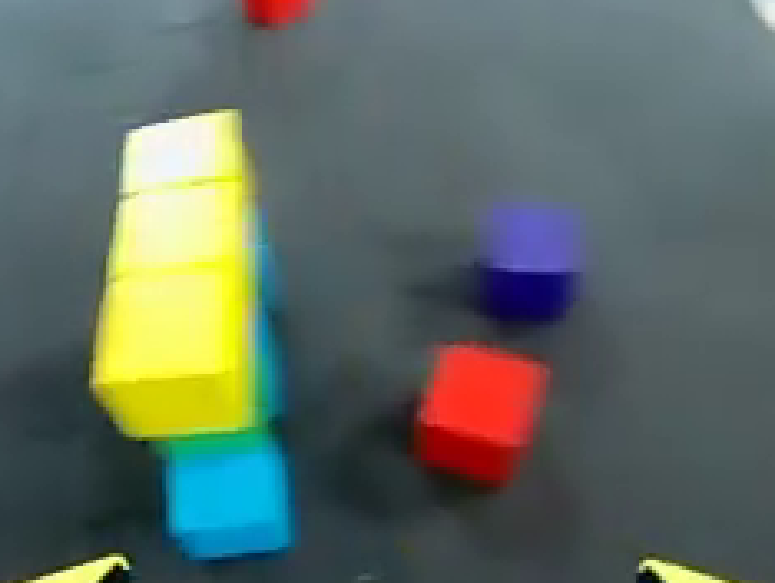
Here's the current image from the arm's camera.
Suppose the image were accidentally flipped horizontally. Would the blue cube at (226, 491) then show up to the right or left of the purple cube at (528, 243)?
right
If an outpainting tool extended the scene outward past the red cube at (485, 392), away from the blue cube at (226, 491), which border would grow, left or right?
right
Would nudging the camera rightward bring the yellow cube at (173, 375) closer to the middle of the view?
no
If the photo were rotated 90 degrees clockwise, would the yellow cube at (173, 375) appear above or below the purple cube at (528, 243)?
above
